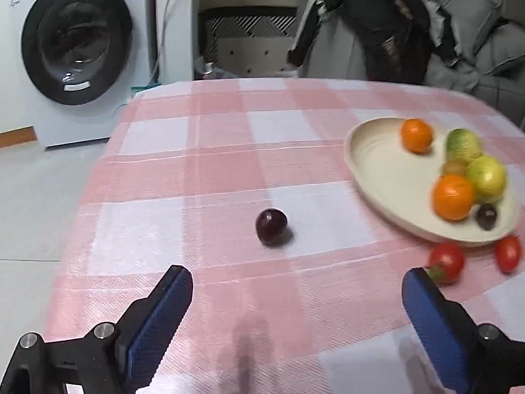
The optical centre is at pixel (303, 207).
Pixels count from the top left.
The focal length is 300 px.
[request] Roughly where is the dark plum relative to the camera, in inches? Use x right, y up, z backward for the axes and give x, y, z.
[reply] -0.7, -1.1, -8.3
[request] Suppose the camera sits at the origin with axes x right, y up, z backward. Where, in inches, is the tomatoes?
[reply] 4.3, -2.1, -7.4
